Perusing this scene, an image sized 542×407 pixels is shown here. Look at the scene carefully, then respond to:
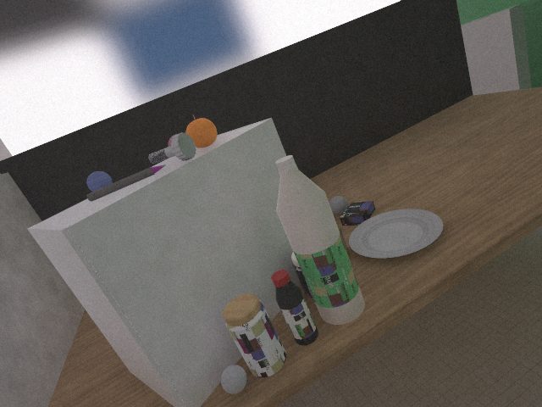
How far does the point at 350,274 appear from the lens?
57.1 cm

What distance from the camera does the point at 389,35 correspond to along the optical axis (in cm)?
141.9

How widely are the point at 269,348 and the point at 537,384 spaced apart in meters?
0.910

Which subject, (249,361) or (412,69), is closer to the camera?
(249,361)

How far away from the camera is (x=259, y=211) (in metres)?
0.659

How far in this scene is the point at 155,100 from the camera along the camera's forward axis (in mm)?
1155

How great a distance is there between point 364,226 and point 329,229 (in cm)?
34.2

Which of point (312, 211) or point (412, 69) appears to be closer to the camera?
point (312, 211)

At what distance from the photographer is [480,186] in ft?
2.711

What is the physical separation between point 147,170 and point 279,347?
380 mm

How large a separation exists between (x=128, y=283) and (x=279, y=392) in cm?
28.9

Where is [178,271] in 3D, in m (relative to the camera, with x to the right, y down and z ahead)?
(-0.150, 0.110, 0.526)

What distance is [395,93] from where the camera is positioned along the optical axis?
4.877ft

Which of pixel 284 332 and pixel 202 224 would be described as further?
pixel 284 332

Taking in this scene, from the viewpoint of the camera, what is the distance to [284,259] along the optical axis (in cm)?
70.6

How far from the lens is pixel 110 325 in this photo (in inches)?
21.56

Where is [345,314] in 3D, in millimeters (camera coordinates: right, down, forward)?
(133, 196, 578)
